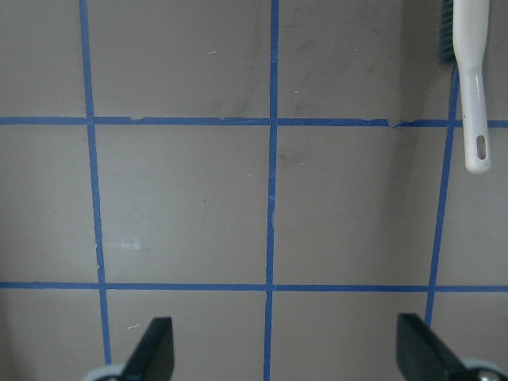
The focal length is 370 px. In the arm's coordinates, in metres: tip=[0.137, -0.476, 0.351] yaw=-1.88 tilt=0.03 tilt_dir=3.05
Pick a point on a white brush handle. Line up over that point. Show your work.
White brush handle: at (470, 12)
Spot straight below the gripper: (264, 199)
Error right in the image ≈ 0.236 m
Error up in the image ≈ 0.219 m
Image right, in the arm's axes = (cos(yaw), sin(yaw)) = (cos(-1.88), sin(-1.88)) = (-0.304, -0.953)
Image up, in the arm's axes = (-sin(yaw), cos(yaw)) = (0.953, -0.304)
Move = error right × image right + error up × image up = 0.236 × (-0.304, -0.953) + 0.219 × (0.953, -0.304) = (0.137, -0.291) m
Target = tip + move = (0.137, -0.476) + (0.137, -0.291) = (0.274, -0.767) m
Distance to move = √(0.137² + (-0.291)²) = 0.322 m
Already lined up (within 0.02 m)? 0.322 ≥ 0.02, so no
